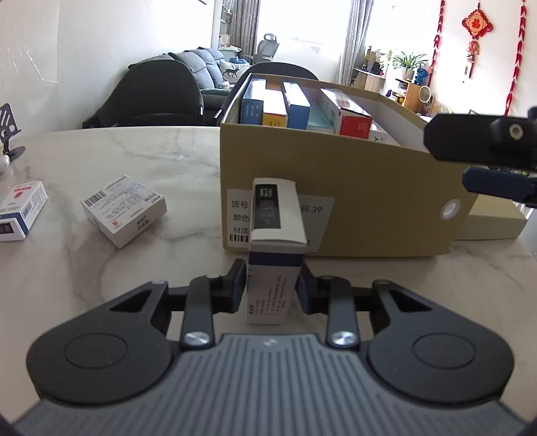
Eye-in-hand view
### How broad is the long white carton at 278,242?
26 millimeters.

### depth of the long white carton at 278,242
115 millimeters.

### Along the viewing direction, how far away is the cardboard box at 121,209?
220 millimeters.

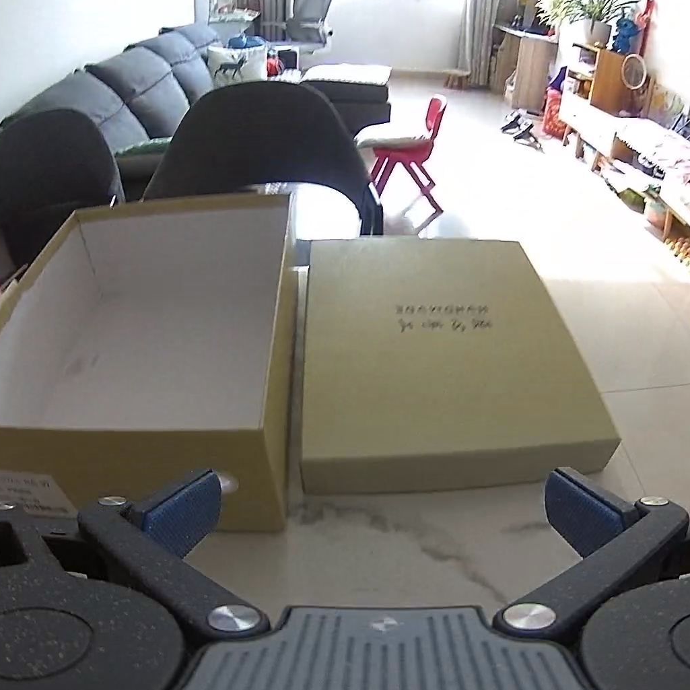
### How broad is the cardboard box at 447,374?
240 millimeters.

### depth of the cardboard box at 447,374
403 millimeters.

